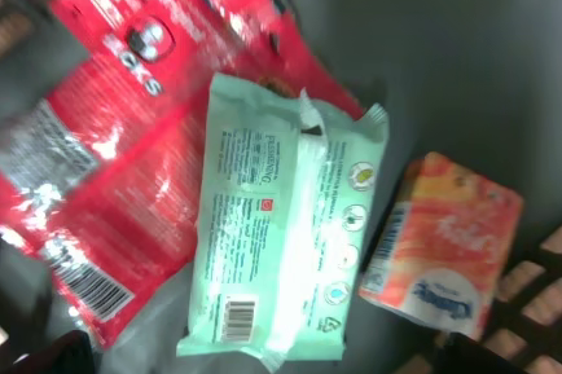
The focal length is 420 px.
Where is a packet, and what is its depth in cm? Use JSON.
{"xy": [438, 259], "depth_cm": 18.9}
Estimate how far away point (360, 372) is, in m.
0.22
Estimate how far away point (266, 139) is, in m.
0.16
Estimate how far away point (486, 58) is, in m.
0.21
